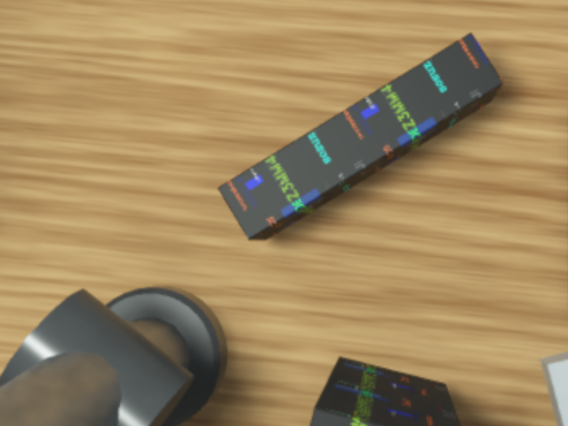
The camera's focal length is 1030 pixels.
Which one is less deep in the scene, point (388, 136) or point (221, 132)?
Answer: point (388, 136)
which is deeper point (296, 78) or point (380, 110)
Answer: point (296, 78)
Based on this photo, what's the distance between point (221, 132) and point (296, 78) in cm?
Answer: 6.4
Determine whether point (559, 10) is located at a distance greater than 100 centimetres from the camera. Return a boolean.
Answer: false
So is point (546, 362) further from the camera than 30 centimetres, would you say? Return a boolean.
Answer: true
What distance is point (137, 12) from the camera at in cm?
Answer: 73.3
